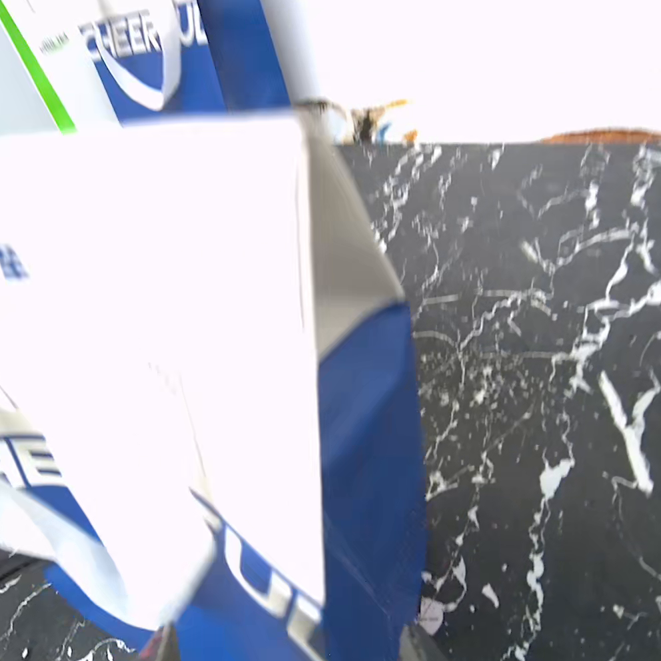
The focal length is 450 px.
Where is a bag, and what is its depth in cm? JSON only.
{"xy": [173, 62], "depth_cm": 45.2}
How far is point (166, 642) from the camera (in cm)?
8.3
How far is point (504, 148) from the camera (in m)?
0.463
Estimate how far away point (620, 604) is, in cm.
22.8
